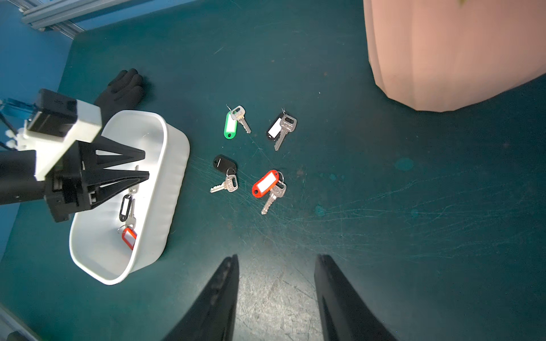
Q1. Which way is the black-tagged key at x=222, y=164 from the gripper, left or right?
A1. Left

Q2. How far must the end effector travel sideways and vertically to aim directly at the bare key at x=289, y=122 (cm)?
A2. 1.9 cm to the right / 0.8 cm up

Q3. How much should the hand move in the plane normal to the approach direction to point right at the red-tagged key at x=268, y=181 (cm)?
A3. 1.3 cm to the left / 6.2 cm down

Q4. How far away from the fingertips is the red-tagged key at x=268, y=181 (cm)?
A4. Approx. 19.4 cm

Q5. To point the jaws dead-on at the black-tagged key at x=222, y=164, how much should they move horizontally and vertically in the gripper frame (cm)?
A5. 9.0 cm to the left / 5.6 cm down

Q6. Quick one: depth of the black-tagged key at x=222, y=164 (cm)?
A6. Approx. 32.1 cm

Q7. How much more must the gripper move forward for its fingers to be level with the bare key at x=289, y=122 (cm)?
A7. Approx. 23.0 cm

